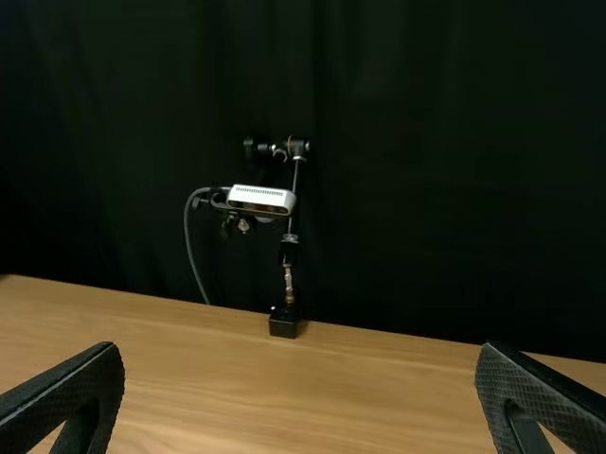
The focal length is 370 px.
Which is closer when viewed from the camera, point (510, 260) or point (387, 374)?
point (387, 374)

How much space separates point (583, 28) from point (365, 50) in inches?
10.49

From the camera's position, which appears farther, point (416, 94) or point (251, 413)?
point (416, 94)

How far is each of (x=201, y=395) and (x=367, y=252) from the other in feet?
1.19

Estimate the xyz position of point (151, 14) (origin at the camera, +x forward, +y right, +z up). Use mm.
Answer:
(583, -234, 344)

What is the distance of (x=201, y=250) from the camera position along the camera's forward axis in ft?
2.53

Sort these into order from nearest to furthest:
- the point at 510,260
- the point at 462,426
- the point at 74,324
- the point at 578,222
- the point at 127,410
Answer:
the point at 462,426, the point at 127,410, the point at 578,222, the point at 510,260, the point at 74,324

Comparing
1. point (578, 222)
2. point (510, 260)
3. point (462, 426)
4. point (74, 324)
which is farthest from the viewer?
point (74, 324)

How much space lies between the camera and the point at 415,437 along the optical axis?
45.1 centimetres

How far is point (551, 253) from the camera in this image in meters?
0.58

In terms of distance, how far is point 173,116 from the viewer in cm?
65.2

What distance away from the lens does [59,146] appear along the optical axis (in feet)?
2.45

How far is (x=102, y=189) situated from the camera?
2.525ft

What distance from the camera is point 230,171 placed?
2.199ft

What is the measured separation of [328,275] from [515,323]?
347 mm

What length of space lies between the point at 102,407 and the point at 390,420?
46.8 centimetres

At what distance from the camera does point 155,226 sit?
2.549 ft

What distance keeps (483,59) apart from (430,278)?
36.2 centimetres

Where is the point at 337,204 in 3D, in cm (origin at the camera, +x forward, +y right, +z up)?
(64.5, 7.1, 4.2)

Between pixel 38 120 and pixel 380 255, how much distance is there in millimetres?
723

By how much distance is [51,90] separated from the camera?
2.258ft

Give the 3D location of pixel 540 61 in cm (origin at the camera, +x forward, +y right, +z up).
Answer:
(47.4, 31.8, 21.8)

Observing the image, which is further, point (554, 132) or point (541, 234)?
point (541, 234)
